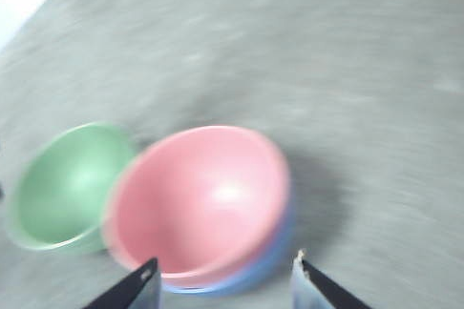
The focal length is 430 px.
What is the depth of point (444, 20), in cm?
45.7
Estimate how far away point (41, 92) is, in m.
0.678
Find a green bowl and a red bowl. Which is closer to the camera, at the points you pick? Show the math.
Green bowl: pixel (72, 185), depth ≈ 50.1 cm
Red bowl: pixel (201, 200), depth ≈ 41.4 cm
Comparison: 41.4 < 50.1
Closer to the camera: red bowl
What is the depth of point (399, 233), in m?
0.356
